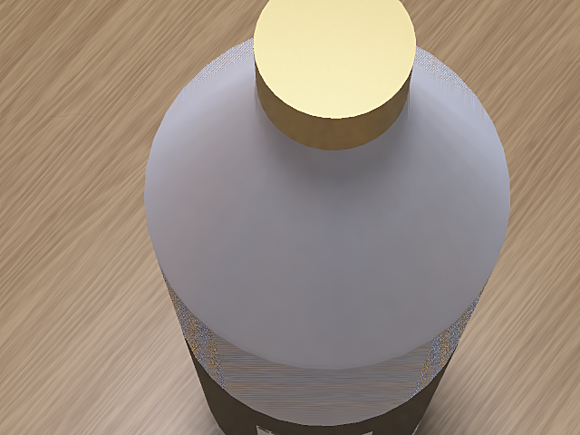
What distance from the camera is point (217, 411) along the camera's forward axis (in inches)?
17.75

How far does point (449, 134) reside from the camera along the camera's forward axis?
0.288m

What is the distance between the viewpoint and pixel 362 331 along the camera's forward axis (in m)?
0.299

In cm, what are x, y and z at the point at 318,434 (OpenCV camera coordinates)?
(0.8, 6.4, 39.4)

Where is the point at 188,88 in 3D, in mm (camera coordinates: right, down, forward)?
(-24, -31, 323)

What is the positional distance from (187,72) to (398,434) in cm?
21.2

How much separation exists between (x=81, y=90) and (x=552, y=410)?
0.794 ft

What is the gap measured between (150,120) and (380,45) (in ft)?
1.120

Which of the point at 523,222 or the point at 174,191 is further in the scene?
the point at 523,222

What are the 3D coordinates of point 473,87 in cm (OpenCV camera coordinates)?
(8.0, -5.7, 58.3)

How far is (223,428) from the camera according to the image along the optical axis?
481 millimetres

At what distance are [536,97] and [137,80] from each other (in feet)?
0.571

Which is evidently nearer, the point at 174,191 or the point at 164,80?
the point at 174,191

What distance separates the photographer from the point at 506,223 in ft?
1.040

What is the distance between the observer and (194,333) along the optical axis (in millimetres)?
341

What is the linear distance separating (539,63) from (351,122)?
14.12 inches

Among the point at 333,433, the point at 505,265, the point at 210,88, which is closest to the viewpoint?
the point at 210,88

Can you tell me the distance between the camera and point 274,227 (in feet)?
0.919

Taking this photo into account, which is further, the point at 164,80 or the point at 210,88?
the point at 164,80

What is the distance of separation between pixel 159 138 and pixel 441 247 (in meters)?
0.075

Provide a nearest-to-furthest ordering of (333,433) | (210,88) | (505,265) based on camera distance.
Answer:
(210,88), (333,433), (505,265)

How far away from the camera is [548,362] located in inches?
21.39

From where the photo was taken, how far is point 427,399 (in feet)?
1.396
